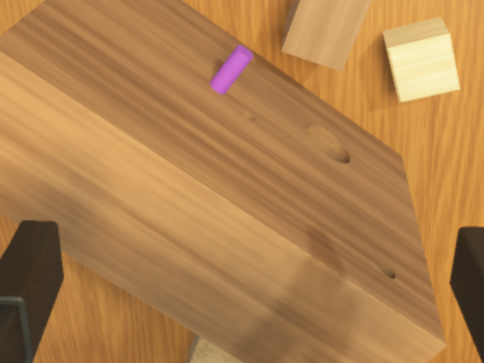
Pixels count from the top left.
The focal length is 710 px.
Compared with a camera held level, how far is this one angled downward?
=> 60°
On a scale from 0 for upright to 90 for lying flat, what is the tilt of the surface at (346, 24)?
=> 90°
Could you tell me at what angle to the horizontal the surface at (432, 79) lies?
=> 0°
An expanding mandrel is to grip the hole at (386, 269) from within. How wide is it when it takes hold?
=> 1 cm
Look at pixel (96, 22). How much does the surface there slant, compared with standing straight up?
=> 0°
